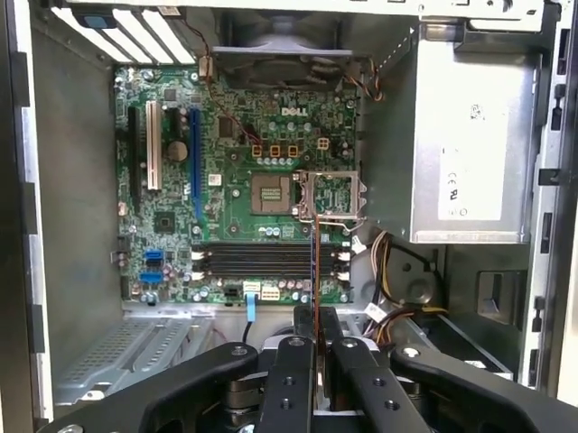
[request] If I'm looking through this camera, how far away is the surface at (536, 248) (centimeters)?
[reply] 22.9 cm.
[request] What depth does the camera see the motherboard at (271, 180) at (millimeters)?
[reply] 365 mm.
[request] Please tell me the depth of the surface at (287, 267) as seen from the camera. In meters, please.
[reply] 0.372 m.
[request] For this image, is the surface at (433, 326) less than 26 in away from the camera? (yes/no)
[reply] Yes.
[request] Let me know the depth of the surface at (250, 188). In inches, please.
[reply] 14.4 in.
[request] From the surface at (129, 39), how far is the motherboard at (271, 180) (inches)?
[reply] 6.8 in.
